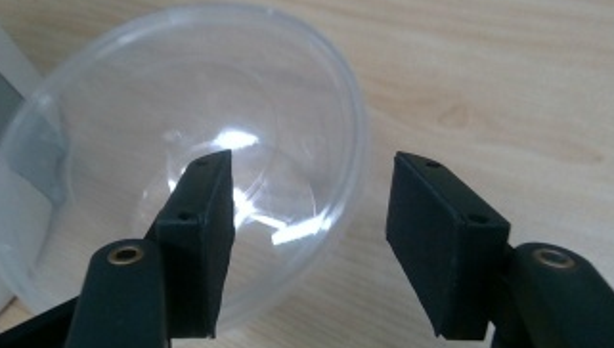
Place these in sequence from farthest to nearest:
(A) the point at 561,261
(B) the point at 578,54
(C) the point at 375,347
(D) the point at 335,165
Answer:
(B) the point at 578,54, (D) the point at 335,165, (C) the point at 375,347, (A) the point at 561,261

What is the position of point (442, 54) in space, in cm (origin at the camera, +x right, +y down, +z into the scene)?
(6.9, -6.1, 21.8)

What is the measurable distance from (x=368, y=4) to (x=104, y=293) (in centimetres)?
22.8

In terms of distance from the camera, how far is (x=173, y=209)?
2.89 inches

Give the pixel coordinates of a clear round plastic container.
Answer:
[155, 130]

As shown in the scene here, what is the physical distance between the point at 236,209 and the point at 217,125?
0.044m

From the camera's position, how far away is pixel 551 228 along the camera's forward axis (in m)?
0.167

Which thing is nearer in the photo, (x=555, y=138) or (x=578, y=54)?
(x=555, y=138)

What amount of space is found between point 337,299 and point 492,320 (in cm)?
8.8

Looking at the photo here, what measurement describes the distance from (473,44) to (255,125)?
12.0cm

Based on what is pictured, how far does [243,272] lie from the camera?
168 mm

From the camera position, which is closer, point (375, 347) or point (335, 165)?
point (375, 347)

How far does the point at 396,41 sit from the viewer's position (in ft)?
0.743

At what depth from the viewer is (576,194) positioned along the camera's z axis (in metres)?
0.174

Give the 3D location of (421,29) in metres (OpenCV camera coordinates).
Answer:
(0.061, -0.078, 0.229)

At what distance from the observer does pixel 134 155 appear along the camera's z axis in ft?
0.641

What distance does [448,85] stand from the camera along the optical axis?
20.8 centimetres

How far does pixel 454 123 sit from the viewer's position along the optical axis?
19.6cm
